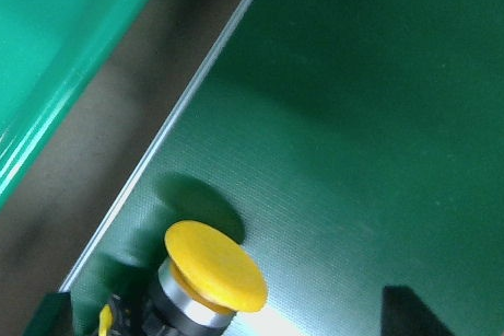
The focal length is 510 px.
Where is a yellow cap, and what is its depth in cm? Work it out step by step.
Pixel: (217, 267)
Opposite edges: (174, 225), (258, 309)
Size in the image = √((258 − 174)² + (309 − 225)²) = 119 px
Physical size ≈ 3.9 cm
Depth = focal length × physical size ÷ size in the image = 510 × 3.9 ÷ 119 = 16.7 cm
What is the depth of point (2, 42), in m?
0.233
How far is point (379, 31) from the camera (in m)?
0.172
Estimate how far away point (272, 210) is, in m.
0.183
